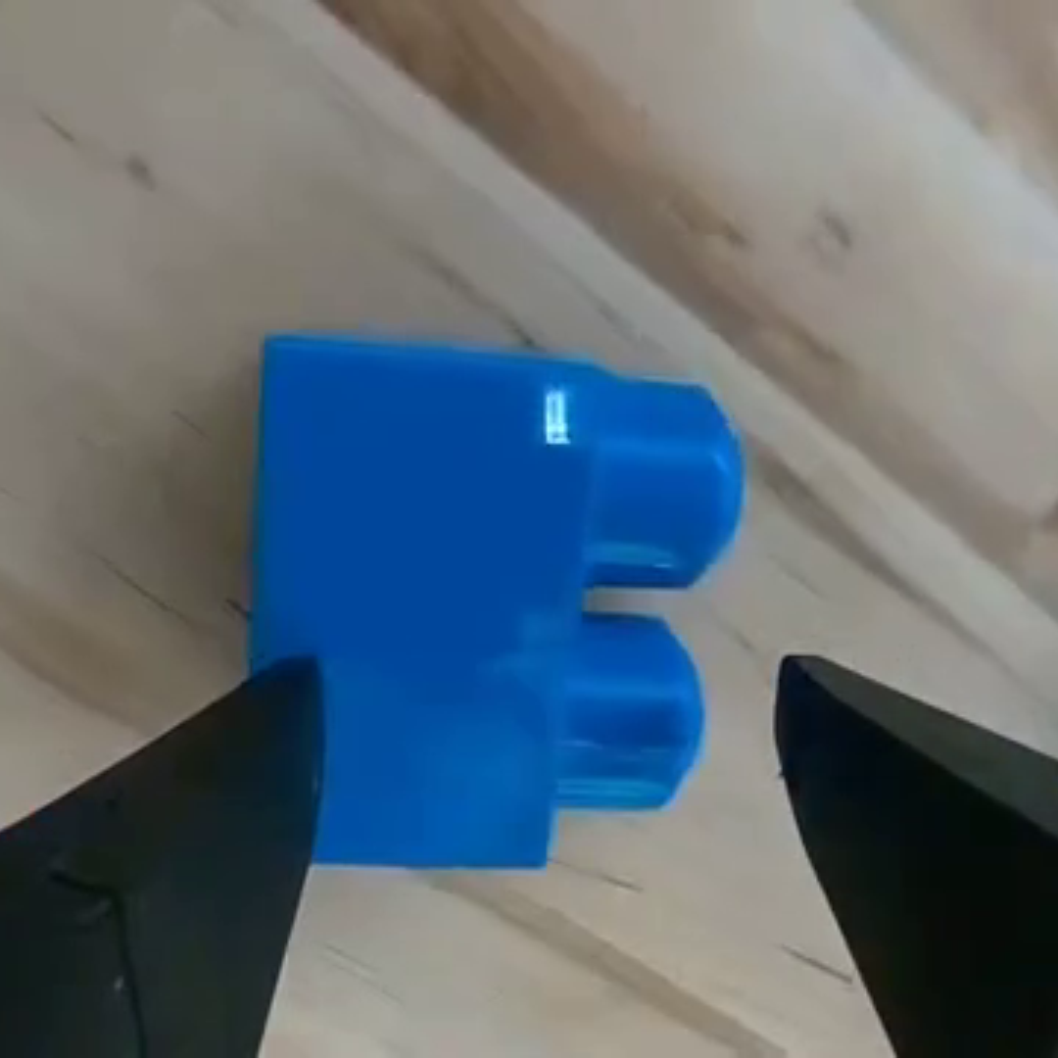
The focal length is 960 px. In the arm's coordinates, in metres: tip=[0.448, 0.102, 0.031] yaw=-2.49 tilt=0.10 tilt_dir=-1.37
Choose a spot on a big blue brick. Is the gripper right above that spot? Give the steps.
Big blue brick: pixel (483, 601)
Going straight down, the gripper lands at: (557, 678)
Offset right in the picture: about -0.010 m
Offset up in the picture: about 0.010 m
Picture right, in the arm's axes = (cos(yaw), sin(yaw)) = (cos(-2.49), sin(-2.49)) = (-0.795, -0.606)
Picture up, in the arm's axes = (-sin(yaw), cos(yaw)) = (0.606, -0.795)
Move = offset right * picture right + offset up * picture up = -0.010 * (-0.795, -0.606) + 0.010 * (0.606, -0.795) = (0.014, -0.002) m
Goal = tip + move = (0.448, 0.102) + (0.014, -0.002) = (0.462, 0.100) m
Length of the move = sqrt(0.014^2 + (-0.002)^2) = 0.014 m
Lined up (within 0.02 m)? 0.014 < 0.02, so yes
